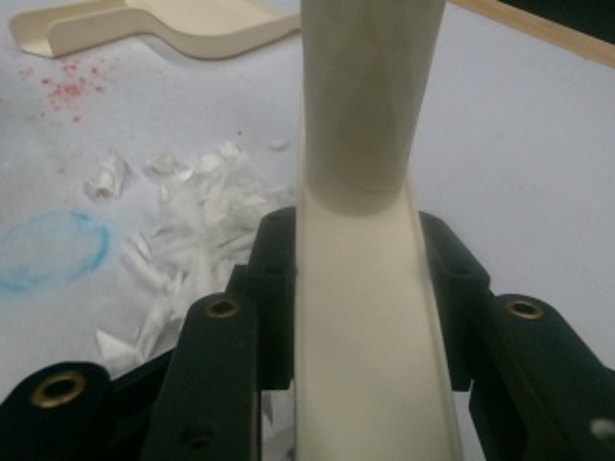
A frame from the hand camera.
Query: Can you tell me which is farther away, point x=296, y=254 or point x=145, y=373?
Result: Ranking point x=296, y=254 and point x=145, y=373 by depth, the farther comes out as point x=296, y=254.
Query: Work out how far point x=0, y=148 is from the camera's viewpoint. Roughly is fine.
Result: The z-distance from the camera to point x=0, y=148 is 0.23 metres.
Query: depth from camera for point x=235, y=242
Roughly is fine.
Result: Point x=235, y=242 lies at roughly 0.19 metres from the camera.
Query: what's the real distance point x=569, y=258 to point x=296, y=254
Roughly is fine.
Result: Point x=296, y=254 lies at a distance from point x=569, y=258 of about 0.17 metres.
Query: For this image, is point x=569, y=258 less than 0.3 metres away from the camera? Answer yes or no.
Result: yes
Query: Need the camera-distance difference: point x=195, y=81 minus point x=189, y=204. Roughly is fine.
Result: The depth of point x=195, y=81 exceeds that of point x=189, y=204 by 0.07 metres.
Query: What is the Euclidean distance between point x=189, y=204 and point x=235, y=242? Roughly is fine.
Result: The distance from point x=189, y=204 to point x=235, y=242 is 0.04 metres.
Query: how far is point x=195, y=81 from point x=0, y=148 in real life
Roughly is fine.
Result: Straight-line distance, point x=0, y=148 to point x=195, y=81: 0.12 metres.
